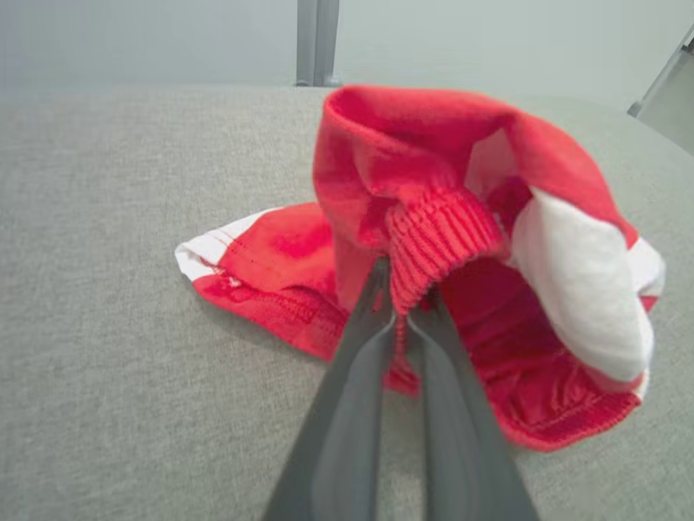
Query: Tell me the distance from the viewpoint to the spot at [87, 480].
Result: 129 mm
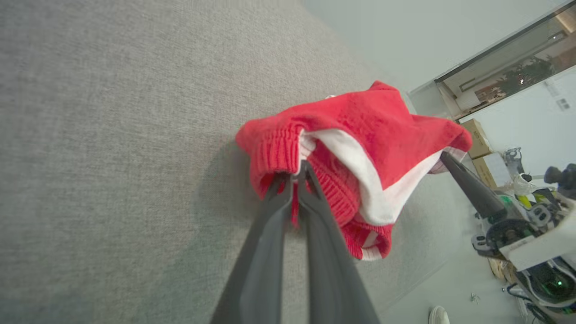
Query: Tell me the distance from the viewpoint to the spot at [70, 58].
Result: 112 mm
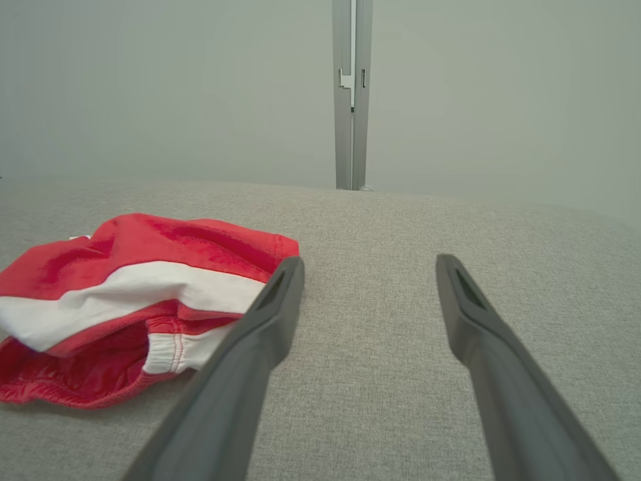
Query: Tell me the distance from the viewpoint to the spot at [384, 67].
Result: 677 mm
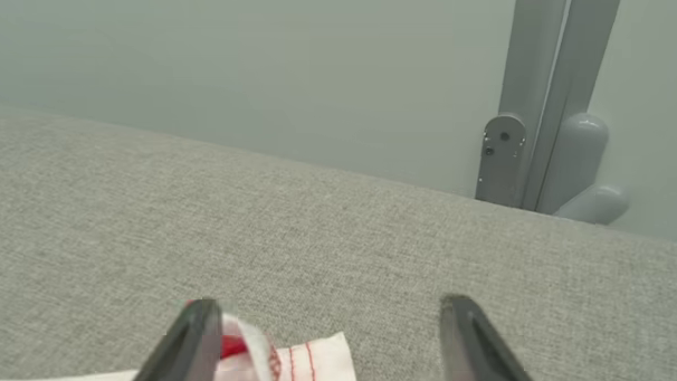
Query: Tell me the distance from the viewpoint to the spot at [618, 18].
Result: 437 mm
